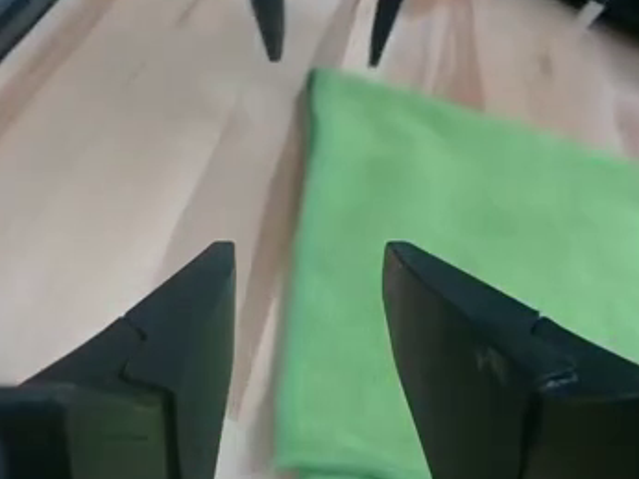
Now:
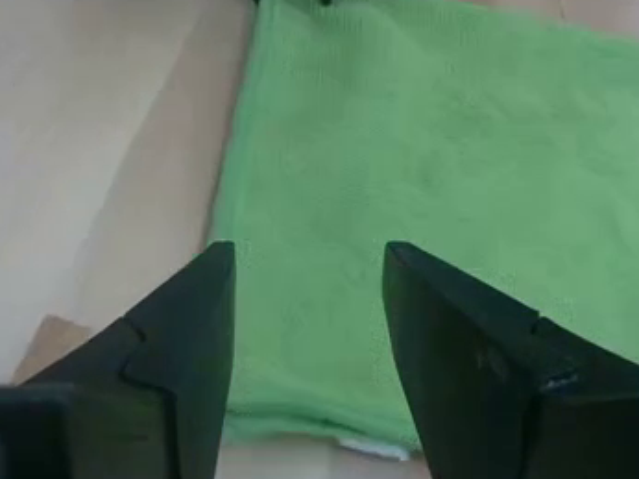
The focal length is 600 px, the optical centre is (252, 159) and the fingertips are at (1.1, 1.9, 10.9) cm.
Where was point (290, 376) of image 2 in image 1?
[355, 438]
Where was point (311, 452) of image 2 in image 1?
out of view
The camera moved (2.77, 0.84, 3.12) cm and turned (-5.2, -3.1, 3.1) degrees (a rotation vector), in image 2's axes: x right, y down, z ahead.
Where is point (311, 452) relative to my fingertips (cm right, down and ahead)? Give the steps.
In image 1: out of view, so can't triangulate
Estimated depth ≈ 17.1 cm
Right of the camera = (x - centre x) * depth / focal length = (311 - 252) * 17.1 / 600 = 1.7 cm
Down from the camera = (y - centre y) * depth / focal length = (452 - 159) * 17.1 / 600 = 8.4 cm
From the fingertips = (right, down, depth) - fingertips = (1.7, 8.4, 17.1) - (1.1, 1.9, 10.9) = (0.6, 6.5, 6.2) cm
Would closing now pinch that exact spot? no
